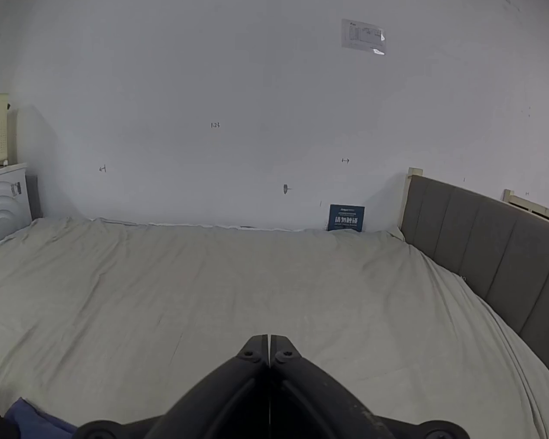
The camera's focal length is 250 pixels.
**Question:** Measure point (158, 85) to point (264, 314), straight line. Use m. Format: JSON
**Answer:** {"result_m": 1.112}

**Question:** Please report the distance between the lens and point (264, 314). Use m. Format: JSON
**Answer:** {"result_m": 0.521}

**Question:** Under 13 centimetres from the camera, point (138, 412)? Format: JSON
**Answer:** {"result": false}

